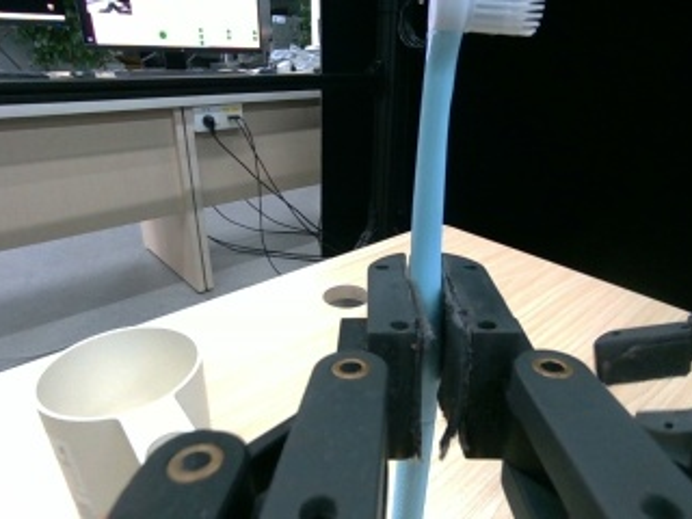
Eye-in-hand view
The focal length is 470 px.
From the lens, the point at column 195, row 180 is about 1.59 m away.
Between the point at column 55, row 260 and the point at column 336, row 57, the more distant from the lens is the point at column 55, row 260.
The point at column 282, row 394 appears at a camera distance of 0.37 m.
